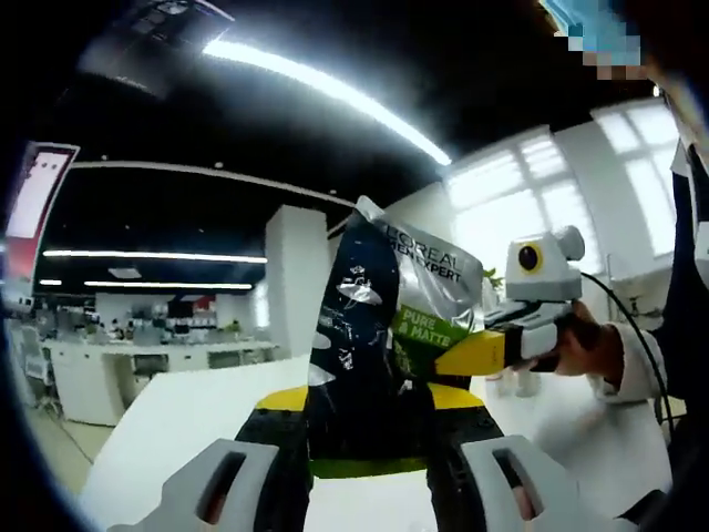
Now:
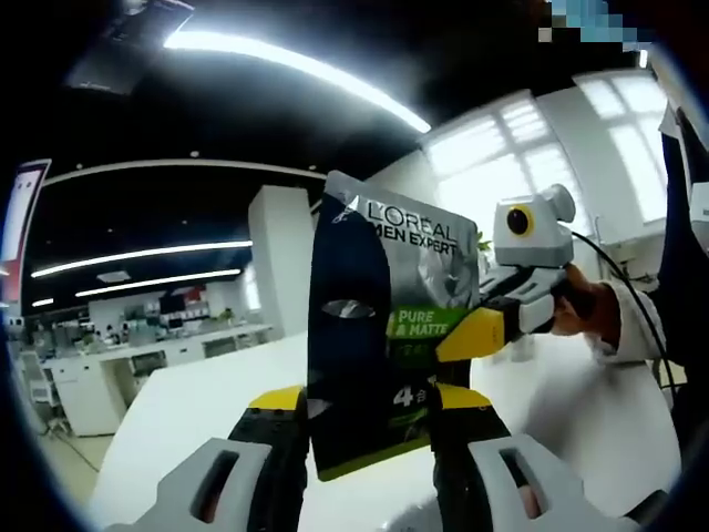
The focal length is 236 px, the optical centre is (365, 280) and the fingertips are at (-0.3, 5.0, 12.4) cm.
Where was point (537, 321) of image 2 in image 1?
[539, 349]
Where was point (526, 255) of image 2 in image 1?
[534, 289]
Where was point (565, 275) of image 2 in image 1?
[571, 309]
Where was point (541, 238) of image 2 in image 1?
[549, 273]
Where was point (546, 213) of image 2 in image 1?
[556, 250]
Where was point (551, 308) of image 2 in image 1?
[554, 338]
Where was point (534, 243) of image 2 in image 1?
[542, 277]
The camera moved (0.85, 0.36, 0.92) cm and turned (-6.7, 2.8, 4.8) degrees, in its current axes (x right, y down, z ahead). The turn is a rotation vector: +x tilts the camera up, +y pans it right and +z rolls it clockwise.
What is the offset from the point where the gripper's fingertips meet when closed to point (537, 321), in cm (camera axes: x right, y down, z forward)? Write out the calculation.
In image 1: (539, 349)
Lens distortion: too large to triangulate
Estimated depth ~ 13.2 cm
Right of the camera ~ 12.2 cm
Down from the camera ~ 2.9 cm
Offset = (right, down, depth) - fingertips = (12.2, 2.9, 13.2) - (-0.3, 5.0, 12.4) = (12.5, -2.1, 0.8) cm
Would closing now pinch that exact spot? no
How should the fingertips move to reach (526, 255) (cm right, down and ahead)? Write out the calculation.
In image 1: (534, 289)
Lens distortion: too large to triangulate
Estimated depth ~ 17.3 cm
Right of the camera ~ 14.3 cm
Down from the camera ~ -2.2 cm
Offset = (right, down, depth) - fingertips = (14.3, -2.2, 17.3) - (-0.3, 5.0, 12.4) = (14.6, -7.2, 4.9) cm
Would closing now pinch that exact spot? no
